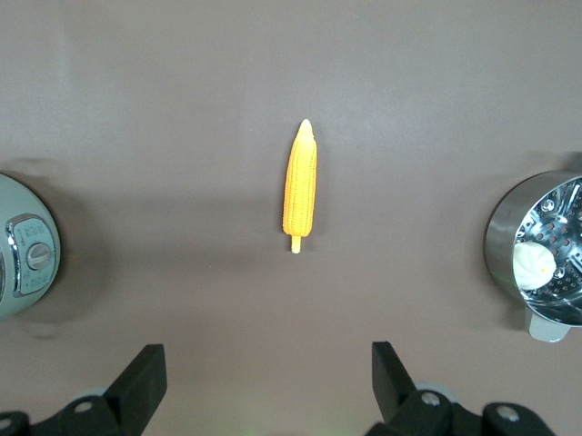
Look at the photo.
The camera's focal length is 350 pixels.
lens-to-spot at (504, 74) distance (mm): 534
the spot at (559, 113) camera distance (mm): 543
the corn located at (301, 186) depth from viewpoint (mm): 533
